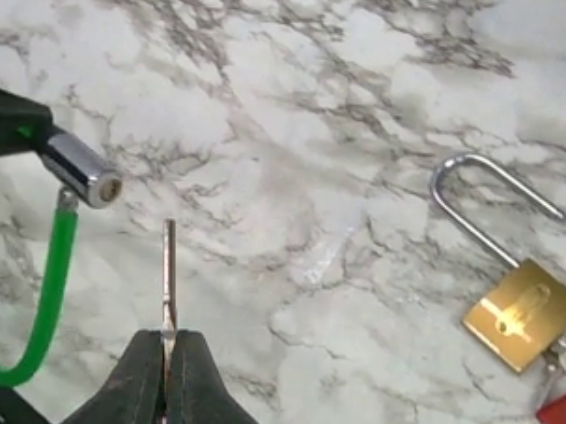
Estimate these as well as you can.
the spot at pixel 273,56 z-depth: 55.9 centimeters
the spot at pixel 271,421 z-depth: 47.3 centimeters
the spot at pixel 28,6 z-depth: 64.4 centimeters
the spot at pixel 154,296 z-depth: 52.3 centimeters
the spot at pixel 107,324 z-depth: 52.5 centimeters
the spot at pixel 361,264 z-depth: 49.2 centimeters
